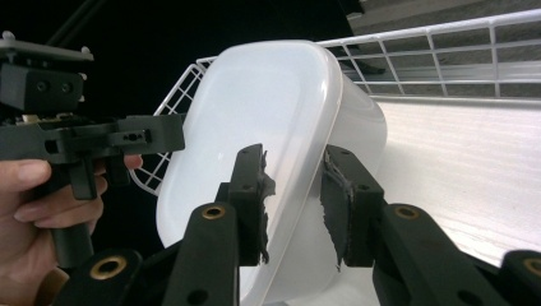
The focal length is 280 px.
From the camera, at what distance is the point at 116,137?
16.7cm

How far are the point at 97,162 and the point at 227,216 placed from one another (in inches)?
6.87

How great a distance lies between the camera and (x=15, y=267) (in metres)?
0.20

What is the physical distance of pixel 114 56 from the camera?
0.70 metres

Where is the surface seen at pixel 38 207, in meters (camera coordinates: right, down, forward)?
(-0.150, 0.035, 0.179)

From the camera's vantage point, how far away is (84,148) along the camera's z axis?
0.520 ft

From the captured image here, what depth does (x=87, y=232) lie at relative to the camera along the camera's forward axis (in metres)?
0.21

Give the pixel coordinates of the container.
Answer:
(255,101)

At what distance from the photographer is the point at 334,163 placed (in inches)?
3.72

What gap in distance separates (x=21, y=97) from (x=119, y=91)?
2.054 ft

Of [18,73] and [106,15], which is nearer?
[18,73]

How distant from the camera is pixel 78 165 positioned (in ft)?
0.54

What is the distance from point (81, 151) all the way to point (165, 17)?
0.70 metres

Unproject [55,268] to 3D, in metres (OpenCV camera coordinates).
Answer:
(-0.169, 0.091, 0.217)

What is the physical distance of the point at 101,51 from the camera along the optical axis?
68.8 centimetres

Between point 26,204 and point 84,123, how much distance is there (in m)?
0.06

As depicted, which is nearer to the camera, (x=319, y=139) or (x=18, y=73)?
(x=319, y=139)

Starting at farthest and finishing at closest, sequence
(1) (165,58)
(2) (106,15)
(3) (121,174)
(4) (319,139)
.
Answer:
1. (1) (165,58)
2. (2) (106,15)
3. (3) (121,174)
4. (4) (319,139)
